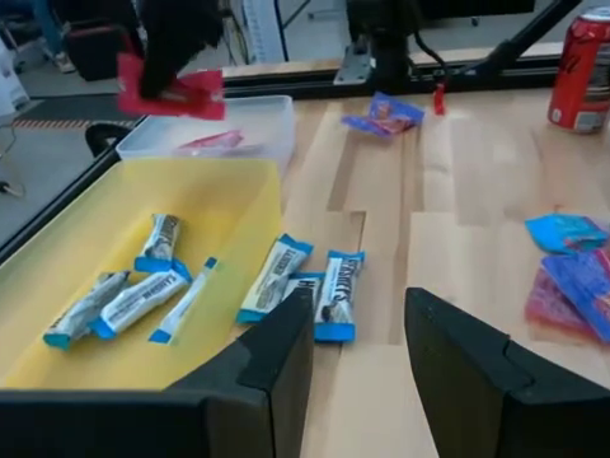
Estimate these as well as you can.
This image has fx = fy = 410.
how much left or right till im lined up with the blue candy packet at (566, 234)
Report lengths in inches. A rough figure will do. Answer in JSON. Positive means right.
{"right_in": 8}

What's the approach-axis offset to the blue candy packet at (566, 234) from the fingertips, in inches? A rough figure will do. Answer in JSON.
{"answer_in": 9}

